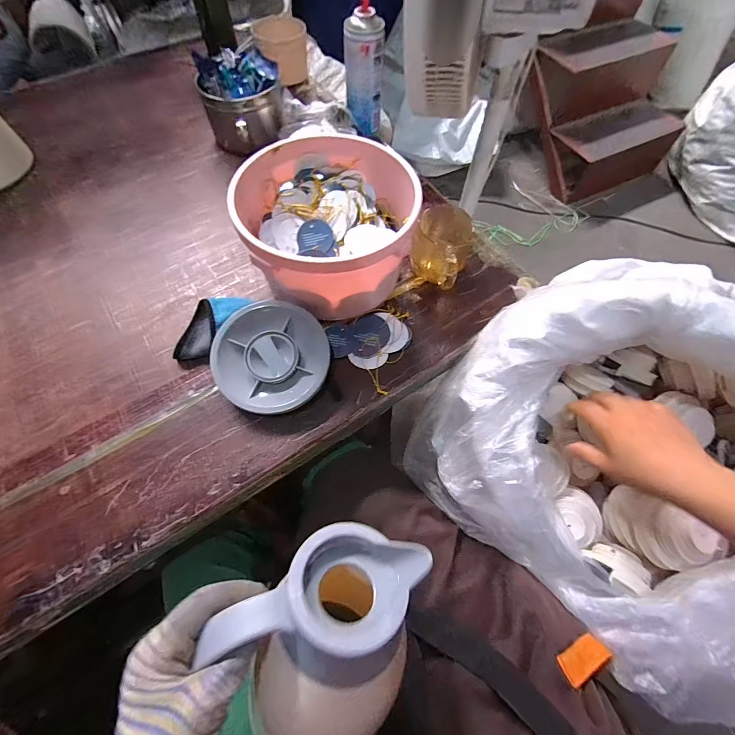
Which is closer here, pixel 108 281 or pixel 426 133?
pixel 108 281

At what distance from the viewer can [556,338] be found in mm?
416

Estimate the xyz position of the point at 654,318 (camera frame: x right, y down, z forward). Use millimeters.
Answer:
(298, -51, 385)

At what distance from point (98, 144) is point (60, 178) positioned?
9.9 centimetres

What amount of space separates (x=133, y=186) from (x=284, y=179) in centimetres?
30.5

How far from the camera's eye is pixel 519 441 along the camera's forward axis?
0.439 metres

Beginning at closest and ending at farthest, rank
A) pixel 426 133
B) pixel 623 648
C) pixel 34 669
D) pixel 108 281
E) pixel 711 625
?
pixel 711 625 < pixel 623 648 < pixel 108 281 < pixel 34 669 < pixel 426 133

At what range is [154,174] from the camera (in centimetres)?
63.7

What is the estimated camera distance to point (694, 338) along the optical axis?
1.229 feet

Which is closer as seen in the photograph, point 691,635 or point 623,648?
point 691,635

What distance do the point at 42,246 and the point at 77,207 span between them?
9.2 centimetres

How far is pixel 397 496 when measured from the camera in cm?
50.0

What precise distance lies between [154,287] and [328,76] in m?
0.983

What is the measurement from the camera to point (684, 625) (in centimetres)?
35.9

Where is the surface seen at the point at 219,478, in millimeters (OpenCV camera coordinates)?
(-162, 122, 407)

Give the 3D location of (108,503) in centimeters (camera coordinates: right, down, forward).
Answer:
(-27.3, 14.4, 39.1)

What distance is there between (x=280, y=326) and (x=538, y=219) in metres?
1.574

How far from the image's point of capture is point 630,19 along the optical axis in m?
1.603

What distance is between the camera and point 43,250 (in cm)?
54.0

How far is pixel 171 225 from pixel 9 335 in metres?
0.258

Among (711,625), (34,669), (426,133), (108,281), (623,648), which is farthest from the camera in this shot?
(426,133)

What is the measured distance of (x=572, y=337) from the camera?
1.363 feet

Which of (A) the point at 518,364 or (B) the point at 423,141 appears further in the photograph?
(B) the point at 423,141
